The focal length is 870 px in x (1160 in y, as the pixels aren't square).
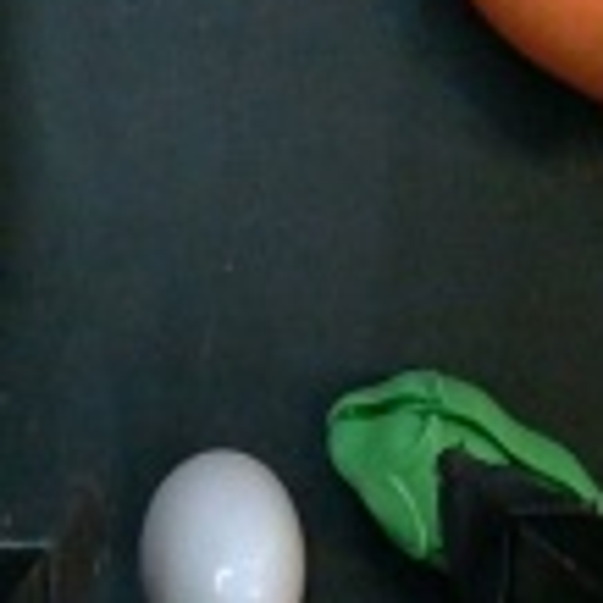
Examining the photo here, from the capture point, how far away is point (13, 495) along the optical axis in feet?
0.608

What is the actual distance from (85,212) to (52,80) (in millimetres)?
22

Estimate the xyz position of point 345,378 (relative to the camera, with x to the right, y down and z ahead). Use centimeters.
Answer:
(0.9, 1.3, 19.4)

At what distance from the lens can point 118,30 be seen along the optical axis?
0.589 feet

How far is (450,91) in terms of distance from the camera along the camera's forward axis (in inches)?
7.50

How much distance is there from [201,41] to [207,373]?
0.053 metres

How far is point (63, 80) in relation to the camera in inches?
7.04

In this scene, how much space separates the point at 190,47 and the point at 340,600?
0.099 metres

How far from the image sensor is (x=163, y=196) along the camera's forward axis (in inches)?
7.24

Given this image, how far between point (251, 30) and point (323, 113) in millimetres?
20

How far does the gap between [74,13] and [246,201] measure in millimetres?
46

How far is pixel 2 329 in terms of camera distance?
182mm

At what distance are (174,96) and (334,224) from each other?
4.0cm

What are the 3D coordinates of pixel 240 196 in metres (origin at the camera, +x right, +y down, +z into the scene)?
(-0.013, -0.017, 0.186)

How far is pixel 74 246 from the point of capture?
182 mm

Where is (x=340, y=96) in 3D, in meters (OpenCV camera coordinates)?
(0.008, -0.032, 0.187)

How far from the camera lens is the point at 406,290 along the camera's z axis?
0.634 feet

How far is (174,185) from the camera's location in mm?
184
